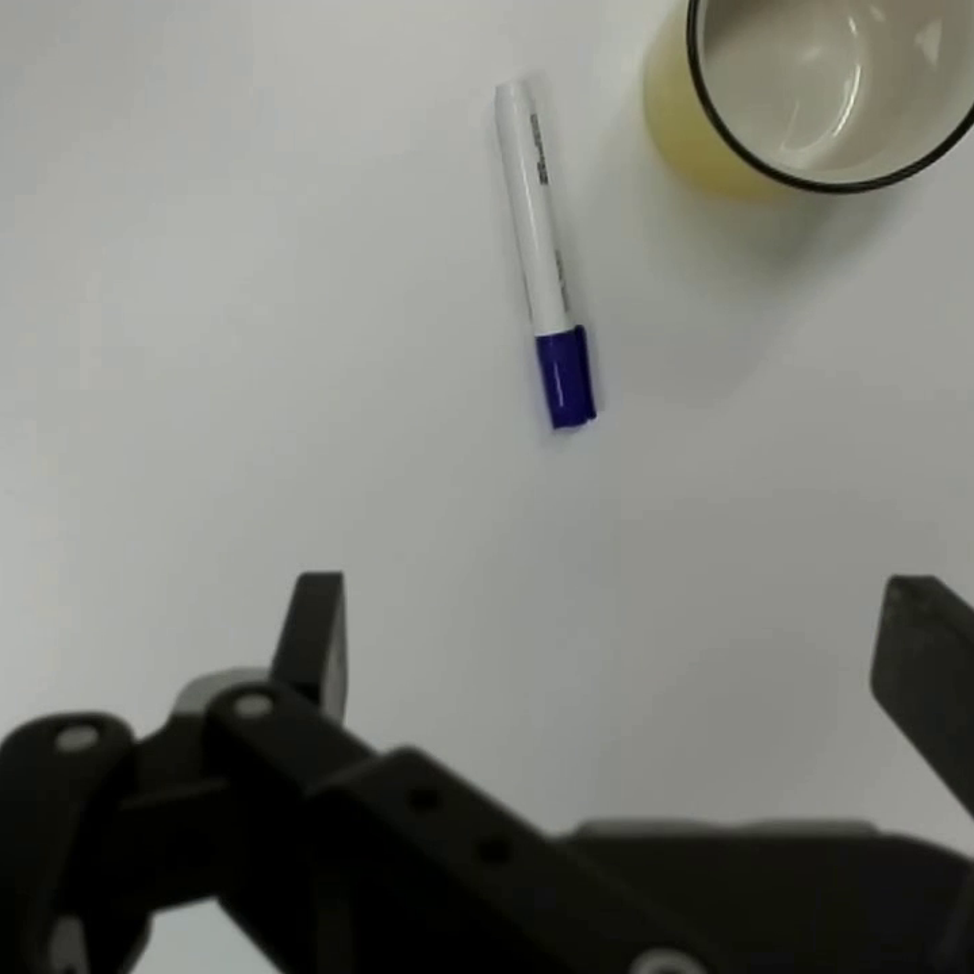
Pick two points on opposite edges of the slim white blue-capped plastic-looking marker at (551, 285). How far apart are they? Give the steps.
Physical size ≈ 13.3 cm
Edges: (514, 79), (576, 424)
Apparent size = √((576 - 514)² + (424 - 79)²) = 351 px
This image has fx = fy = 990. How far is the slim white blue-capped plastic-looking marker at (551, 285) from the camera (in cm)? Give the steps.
Distance = focal length × physical size / apparent size = 990 × 13.3 / 351 = 37.5 cm
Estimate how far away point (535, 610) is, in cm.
42.3
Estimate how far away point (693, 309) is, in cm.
39.9
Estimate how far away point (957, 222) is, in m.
0.394
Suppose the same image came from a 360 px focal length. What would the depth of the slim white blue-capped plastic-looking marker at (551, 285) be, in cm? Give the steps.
Distance = focal length × physical size / apparent size = 360 × 13.3 / 351 = 13.6 cm
